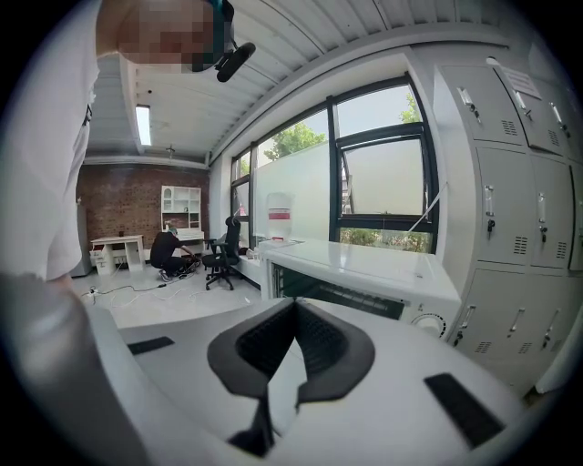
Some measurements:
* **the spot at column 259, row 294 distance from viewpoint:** 1.96 m.
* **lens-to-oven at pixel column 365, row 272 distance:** 0.22 m.
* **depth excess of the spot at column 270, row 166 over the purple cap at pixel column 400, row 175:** Purple cap not visible.
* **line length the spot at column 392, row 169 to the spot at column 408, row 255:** 1.23 m.
